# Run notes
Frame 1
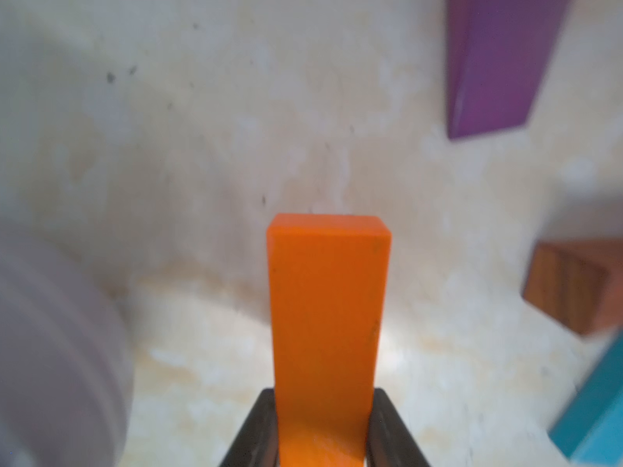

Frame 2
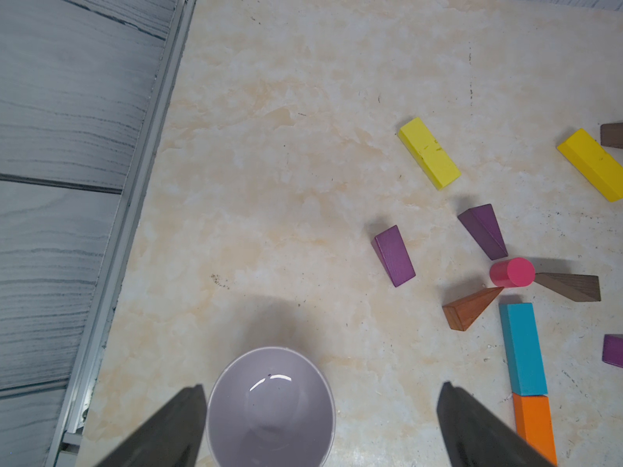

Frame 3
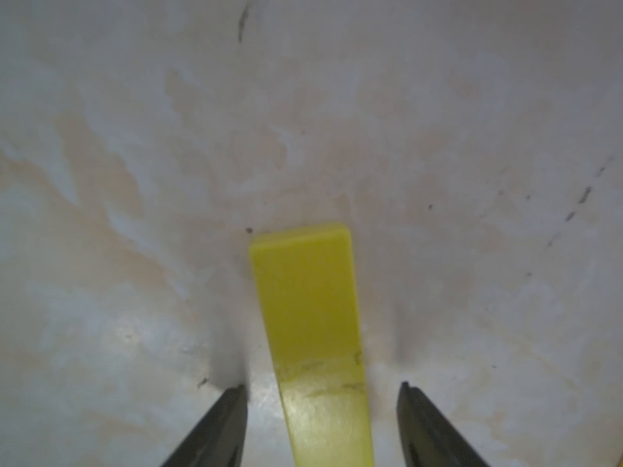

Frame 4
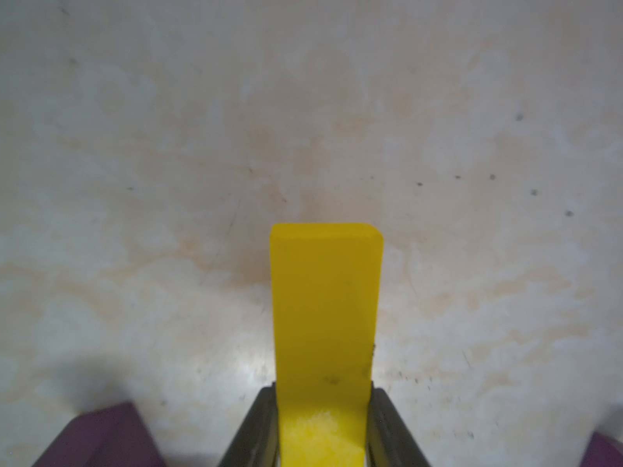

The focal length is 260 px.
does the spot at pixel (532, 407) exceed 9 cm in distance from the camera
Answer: Yes.
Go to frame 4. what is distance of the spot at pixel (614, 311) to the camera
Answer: It's about 13.4 cm away.
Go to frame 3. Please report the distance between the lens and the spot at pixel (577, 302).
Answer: The depth is 10.2 cm.
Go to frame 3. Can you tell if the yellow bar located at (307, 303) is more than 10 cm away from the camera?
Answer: No.
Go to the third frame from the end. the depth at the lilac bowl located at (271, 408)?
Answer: Around 26.9 cm.
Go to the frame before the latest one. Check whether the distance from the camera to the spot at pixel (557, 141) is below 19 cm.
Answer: Yes.
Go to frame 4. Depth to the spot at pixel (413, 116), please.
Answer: Close to 10.0 cm.
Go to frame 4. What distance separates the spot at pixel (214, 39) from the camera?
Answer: I'd estimate 8.8 cm.
